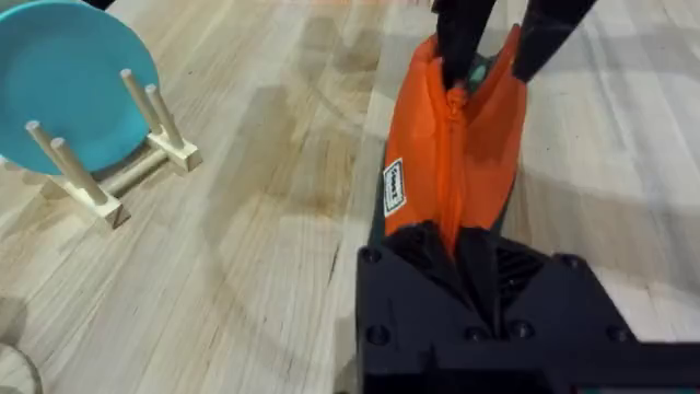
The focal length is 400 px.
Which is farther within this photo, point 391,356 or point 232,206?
point 232,206

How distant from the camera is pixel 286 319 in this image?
0.808 feet

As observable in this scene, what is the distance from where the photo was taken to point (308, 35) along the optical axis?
430mm

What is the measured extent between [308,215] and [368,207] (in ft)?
0.15

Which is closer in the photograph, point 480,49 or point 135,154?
point 135,154

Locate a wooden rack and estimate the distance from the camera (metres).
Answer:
(120,180), 0.294 metres

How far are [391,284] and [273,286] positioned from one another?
151 mm

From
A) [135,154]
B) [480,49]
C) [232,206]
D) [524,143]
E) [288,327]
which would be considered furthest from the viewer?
[480,49]

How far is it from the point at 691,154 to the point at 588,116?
0.09 m

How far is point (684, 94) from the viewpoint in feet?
1.28

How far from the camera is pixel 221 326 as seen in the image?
0.795 ft

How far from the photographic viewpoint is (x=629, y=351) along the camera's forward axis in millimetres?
90

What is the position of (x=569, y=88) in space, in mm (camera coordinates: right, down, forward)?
(218, -111, 390)

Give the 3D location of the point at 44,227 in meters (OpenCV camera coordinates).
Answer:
(-0.213, 0.018, 0.280)

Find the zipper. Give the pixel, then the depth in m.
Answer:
(451, 142), 0.217 m

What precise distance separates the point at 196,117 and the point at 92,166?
94 mm

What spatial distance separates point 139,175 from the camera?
0.993 feet

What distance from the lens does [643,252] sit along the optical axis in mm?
283

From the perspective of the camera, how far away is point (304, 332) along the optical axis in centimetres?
24.2
